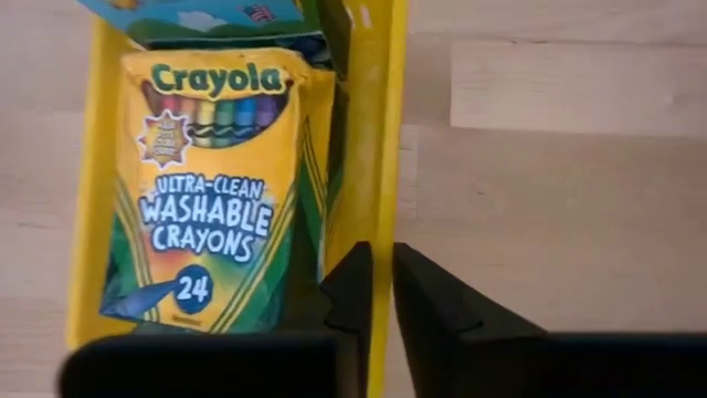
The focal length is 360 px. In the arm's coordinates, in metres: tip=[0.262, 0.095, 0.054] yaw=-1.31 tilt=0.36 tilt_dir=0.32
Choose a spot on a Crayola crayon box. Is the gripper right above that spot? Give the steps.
Crayola crayon box: pixel (211, 188)
Where the gripper would land: (376, 235)
Error right in the picture ≈ -0.049 m
Error up in the picture ≈ 0.021 m
Picture right, in the arm's axes = (cos(yaw), sin(yaw)) = (cos(-1.31), sin(-1.31)) = (0.258, -0.966)
Picture up, in the arm's axes = (-sin(yaw), cos(yaw)) = (0.966, 0.258)
Move = error right × picture right + error up × picture up = -0.049 × (0.258, -0.966) + 0.021 × (0.966, 0.258) = (0.008, 0.053) m
New position = tip + move = (0.262, 0.095) + (0.008, 0.053) = (0.270, 0.148) m
Length of the move = √(0.008² + 0.053²) = 0.054 m
Lined up (within 0.02 m)? 0.054 ≥ 0.02, so no
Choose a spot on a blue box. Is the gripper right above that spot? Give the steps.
Blue box: pixel (200, 17)
Where the gripper would land: (376, 235)
Error right in the picture ≈ -0.052 m
Error up in the picture ≈ 0.068 m
Picture right, in the arm's axes = (cos(yaw), sin(yaw)) = (cos(-1.31), sin(-1.31)) = (0.258, -0.966)
Picture up, in the arm's axes = (-sin(yaw), cos(yaw)) = (0.966, 0.258)
Move = error right × picture right + error up × picture up = -0.052 × (0.258, -0.966) + 0.068 × (0.966, 0.258) = (0.052, 0.068) m
New position = tip + move = (0.262, 0.095) + (0.052, 0.068) = (0.314, 0.163) m
Length of the move = √(0.052² + 0.068²) = 0.086 m
Lined up (within 0.02 m)? 0.086 ≥ 0.02, so no
